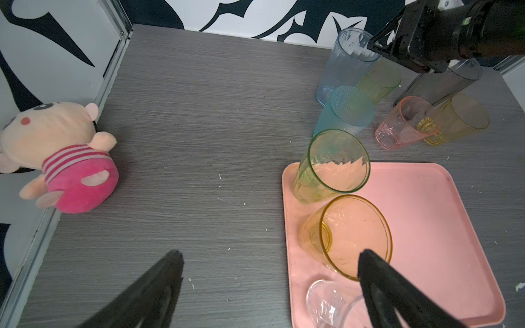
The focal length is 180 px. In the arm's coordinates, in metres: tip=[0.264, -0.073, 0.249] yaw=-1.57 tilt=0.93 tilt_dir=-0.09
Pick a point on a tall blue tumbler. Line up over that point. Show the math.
Tall blue tumbler: pixel (350, 60)
Where the gripper would land: (249, 256)
Gap right in the picture ≈ 0.161 m
Gap up in the picture ≈ 0.290 m
Picture right, in the arm's axes = (cos(yaw), sin(yaw)) = (cos(-1.57), sin(-1.57)) = (0.001, -1.000)
Picture up, in the arm's axes = (-sin(yaw), cos(yaw)) = (1.000, 0.001)
Move = gap right * picture right + gap up * picture up = 0.161 * (0.001, -1.000) + 0.290 * (1.000, 0.001) = (0.290, -0.161) m
Goal = tip + move = (0.264, -0.073) + (0.290, -0.161) = (0.554, -0.234) m
Length of the move = sqrt(0.290^2 + (-0.161)^2) = 0.332 m
Lined up before the move (within 0.02 m)? 0.332 >= 0.02, so no
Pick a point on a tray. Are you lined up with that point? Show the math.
Tray: pixel (438, 255)
Where the gripper would land: (249, 256)
Gap right in the picture ≈ 0.352 m
Gap up in the picture ≈ -0.001 m
Picture right, in the arm's axes = (cos(yaw), sin(yaw)) = (cos(-1.57), sin(-1.57)) = (0.001, -1.000)
Picture up, in the arm's axes = (-sin(yaw), cos(yaw)) = (1.000, 0.001)
Move = gap right * picture right + gap up * picture up = 0.352 * (0.001, -1.000) + (-0.001) * (1.000, 0.001) = (-0.001, -0.352) m
Goal = tip + move = (0.264, -0.073) + (-0.001, -0.352) = (0.263, -0.425) m
Length of the move = sqrt((-0.001)^2 + (-0.352)^2) = 0.352 m
Lined up (within 0.02 m)? 0.352 >= 0.02, so no
